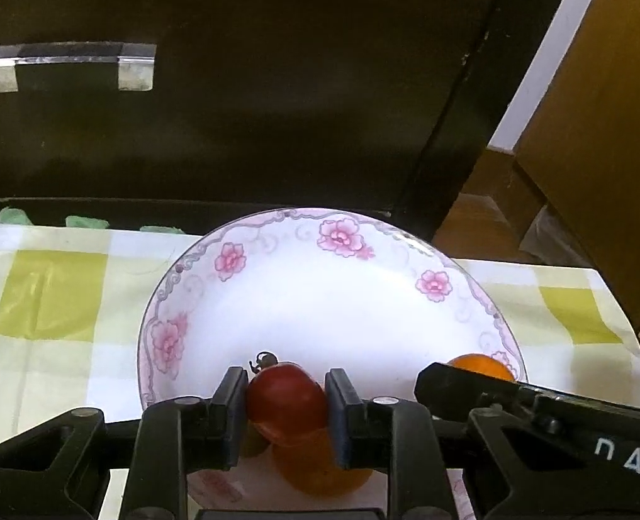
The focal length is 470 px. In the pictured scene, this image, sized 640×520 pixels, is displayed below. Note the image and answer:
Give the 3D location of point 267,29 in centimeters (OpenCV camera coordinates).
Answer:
(-2.7, -12.3, 22.8)

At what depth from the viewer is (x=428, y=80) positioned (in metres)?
0.28

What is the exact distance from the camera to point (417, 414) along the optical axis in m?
0.10

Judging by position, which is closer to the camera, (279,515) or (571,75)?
(279,515)

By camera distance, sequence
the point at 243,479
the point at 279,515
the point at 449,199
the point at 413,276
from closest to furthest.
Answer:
the point at 279,515 → the point at 243,479 → the point at 413,276 → the point at 449,199

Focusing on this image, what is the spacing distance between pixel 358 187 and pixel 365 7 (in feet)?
0.43

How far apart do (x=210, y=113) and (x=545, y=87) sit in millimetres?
780

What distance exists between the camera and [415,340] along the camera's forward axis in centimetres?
25.2

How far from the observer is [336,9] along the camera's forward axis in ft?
0.75

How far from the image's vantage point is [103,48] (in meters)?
0.20

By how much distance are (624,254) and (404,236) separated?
1.922ft

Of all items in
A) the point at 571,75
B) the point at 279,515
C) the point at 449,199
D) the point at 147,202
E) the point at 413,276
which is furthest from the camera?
the point at 571,75

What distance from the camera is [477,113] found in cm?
30.1

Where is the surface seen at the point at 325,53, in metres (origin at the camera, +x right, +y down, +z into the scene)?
(0.004, -0.116, 0.247)

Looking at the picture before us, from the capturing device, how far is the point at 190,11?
209mm

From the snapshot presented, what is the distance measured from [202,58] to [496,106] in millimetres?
197

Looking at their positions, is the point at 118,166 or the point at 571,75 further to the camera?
the point at 571,75

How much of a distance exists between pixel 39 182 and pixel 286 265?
0.548 ft

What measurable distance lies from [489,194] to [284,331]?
843 millimetres

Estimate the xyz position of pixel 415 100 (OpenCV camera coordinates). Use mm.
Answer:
(62, -102, 285)

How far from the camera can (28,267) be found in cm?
22.4

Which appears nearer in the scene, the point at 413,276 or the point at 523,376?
the point at 523,376

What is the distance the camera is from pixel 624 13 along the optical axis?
0.60 meters
